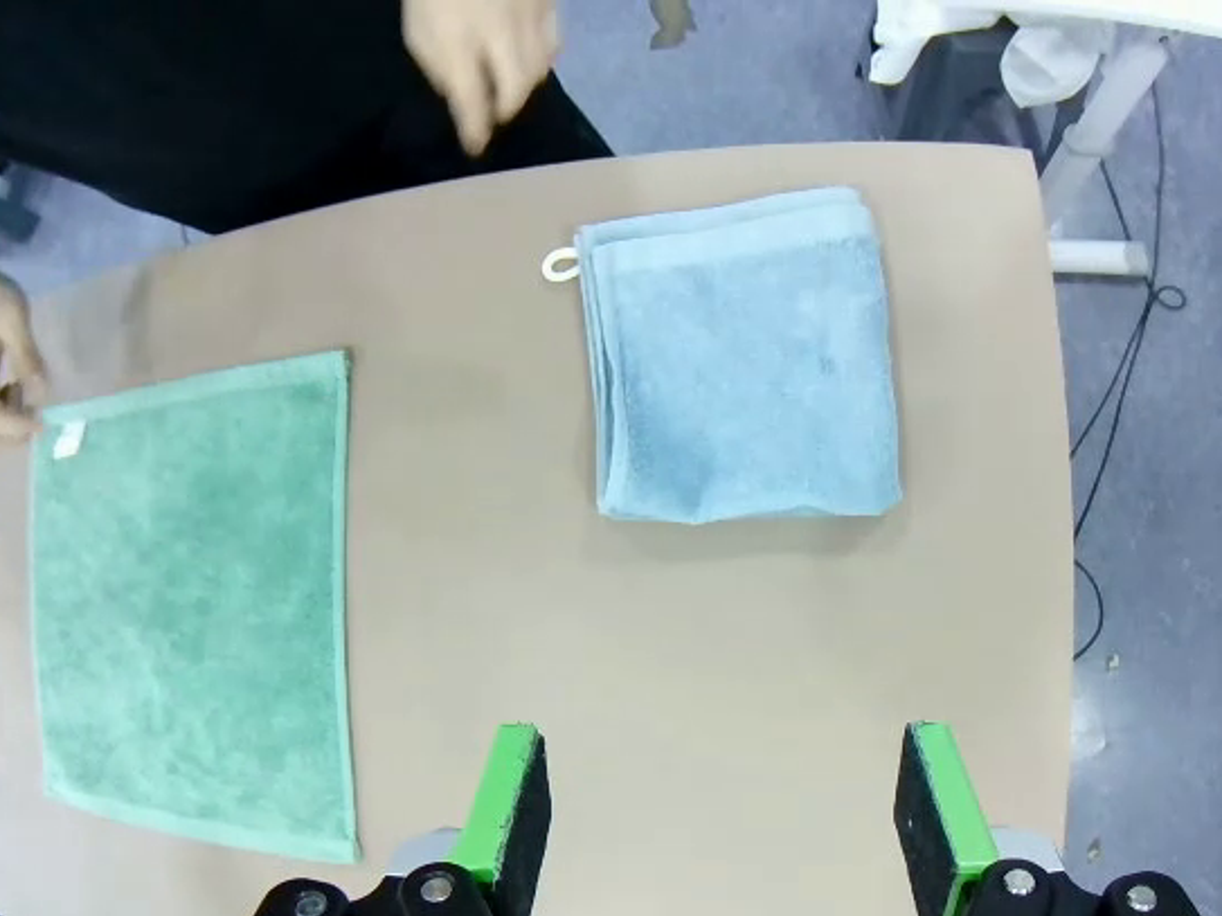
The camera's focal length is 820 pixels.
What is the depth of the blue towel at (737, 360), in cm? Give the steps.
True span: about 16.5 cm
Opposite edges: (592, 373), (888, 348)
Apparent span = sqrt((888 - 592)^2 + (373 - 348)^2) = 297 px
Distance from the camera = focal length * true span / apparent span = 820 * 16.5 / 297 = 45.6 cm
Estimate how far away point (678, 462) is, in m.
0.434
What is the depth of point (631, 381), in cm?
44.6
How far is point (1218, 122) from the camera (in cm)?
121.9
